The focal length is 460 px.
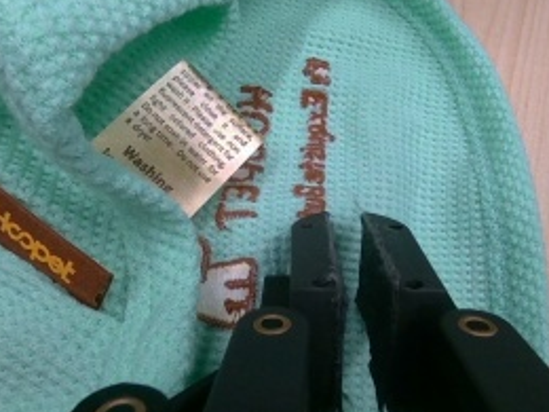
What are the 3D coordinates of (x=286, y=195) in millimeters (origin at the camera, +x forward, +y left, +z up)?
(100, -3, 2)

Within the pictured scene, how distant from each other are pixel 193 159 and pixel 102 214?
0.068 ft

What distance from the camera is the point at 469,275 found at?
0.101 m

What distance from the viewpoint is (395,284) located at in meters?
0.073

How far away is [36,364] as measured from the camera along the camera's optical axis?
0.084m

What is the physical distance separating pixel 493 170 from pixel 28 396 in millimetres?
115

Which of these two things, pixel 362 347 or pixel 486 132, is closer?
pixel 362 347

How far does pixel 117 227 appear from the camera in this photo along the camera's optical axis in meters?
0.091

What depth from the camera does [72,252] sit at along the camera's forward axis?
0.088m

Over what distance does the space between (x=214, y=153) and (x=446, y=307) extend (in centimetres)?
5.5

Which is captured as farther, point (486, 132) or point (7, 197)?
point (486, 132)

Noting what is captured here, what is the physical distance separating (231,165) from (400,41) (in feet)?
0.230

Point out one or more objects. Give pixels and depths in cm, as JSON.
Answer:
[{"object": "white care label", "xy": [176, 140], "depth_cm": 9.5}, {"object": "small brown tag", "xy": [39, 241], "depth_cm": 8.9}]

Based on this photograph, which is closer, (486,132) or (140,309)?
(140,309)

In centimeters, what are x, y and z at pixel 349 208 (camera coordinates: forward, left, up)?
(10.2, -1.7, -0.1)

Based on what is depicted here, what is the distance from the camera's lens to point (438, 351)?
0.066m

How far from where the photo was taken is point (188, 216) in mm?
91

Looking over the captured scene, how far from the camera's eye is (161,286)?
0.087 metres
